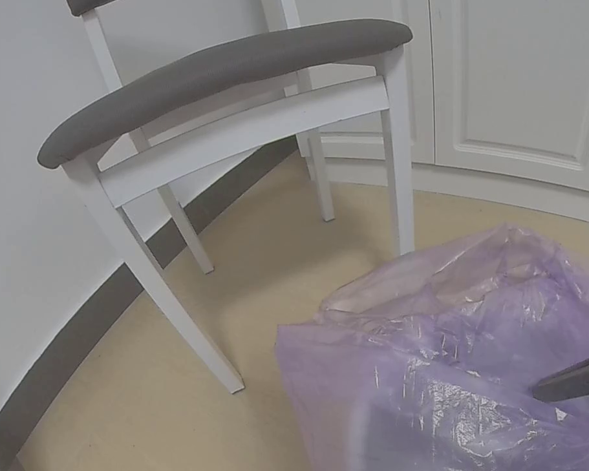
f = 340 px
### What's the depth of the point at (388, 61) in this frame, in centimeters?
Maybe 35 centimeters.

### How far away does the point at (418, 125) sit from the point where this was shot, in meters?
Roughly 0.78 meters from the viewpoint.

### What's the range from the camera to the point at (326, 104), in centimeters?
I'd estimate 37 centimeters.

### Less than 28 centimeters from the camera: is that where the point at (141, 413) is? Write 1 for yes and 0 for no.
0

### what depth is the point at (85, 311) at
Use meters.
Around 0.74 meters.

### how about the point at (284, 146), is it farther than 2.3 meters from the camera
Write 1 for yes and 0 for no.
0

